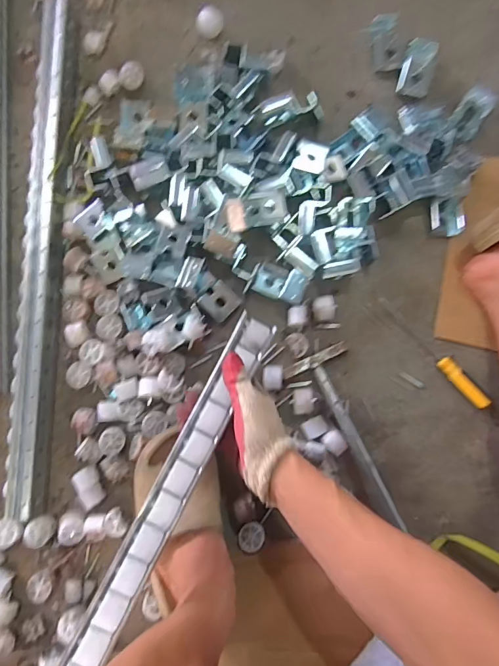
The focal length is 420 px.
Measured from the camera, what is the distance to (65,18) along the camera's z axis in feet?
2.212

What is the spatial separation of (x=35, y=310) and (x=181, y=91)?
0.410m

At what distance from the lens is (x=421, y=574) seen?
32.8 centimetres

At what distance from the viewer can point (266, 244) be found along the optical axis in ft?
2.186

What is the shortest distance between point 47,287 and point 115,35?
1.514 feet

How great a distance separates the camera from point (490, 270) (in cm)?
60.2

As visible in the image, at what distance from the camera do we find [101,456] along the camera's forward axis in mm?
599

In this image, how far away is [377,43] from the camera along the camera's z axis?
68.8cm

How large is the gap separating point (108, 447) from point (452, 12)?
0.908 metres

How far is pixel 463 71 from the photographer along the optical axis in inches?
26.88

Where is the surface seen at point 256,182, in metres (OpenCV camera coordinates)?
(0.011, -0.232, 0.638)

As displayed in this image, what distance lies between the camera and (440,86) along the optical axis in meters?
0.693

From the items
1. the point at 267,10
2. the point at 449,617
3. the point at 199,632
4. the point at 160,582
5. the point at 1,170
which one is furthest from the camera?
the point at 267,10

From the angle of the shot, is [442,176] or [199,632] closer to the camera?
[199,632]

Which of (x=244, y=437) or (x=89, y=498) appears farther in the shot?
(x=89, y=498)

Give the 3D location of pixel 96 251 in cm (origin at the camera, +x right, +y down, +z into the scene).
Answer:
(-22.8, -12.2, 61.9)

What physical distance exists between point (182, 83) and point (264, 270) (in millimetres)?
325

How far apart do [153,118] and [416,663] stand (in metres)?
0.743

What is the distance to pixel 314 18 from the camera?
745 millimetres

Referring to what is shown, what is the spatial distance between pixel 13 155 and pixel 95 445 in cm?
49.5

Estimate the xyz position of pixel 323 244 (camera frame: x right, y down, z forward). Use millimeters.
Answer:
(111, -132, 623)

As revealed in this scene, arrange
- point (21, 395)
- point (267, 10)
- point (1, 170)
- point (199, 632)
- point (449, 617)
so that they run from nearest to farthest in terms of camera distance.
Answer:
point (449, 617) → point (199, 632) → point (21, 395) → point (1, 170) → point (267, 10)

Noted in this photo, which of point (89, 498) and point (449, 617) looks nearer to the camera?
point (449, 617)
